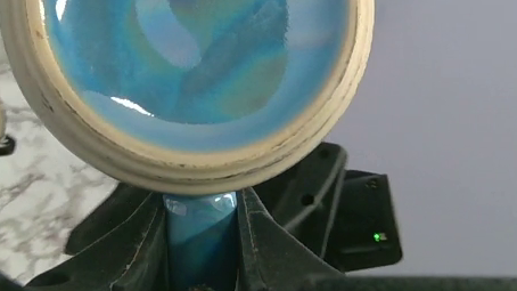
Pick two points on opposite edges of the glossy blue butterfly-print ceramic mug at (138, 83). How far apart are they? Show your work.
Physical size ≈ 6.7 cm
Endpoints: (19, 83), (357, 83)
Size in pixels = 357 - 19 = 338 px
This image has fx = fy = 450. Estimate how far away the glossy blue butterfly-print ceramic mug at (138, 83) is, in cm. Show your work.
Depth = focal length × physical size / size in pixels = 450 × 6.7 / 338 = 8.9 cm
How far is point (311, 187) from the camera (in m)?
0.250
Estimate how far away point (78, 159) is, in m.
0.733
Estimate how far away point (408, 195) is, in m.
0.695
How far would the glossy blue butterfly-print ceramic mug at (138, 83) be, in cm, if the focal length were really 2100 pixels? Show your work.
Depth = focal length × physical size / size in pixels = 2100 × 6.7 / 338 = 41.6 cm
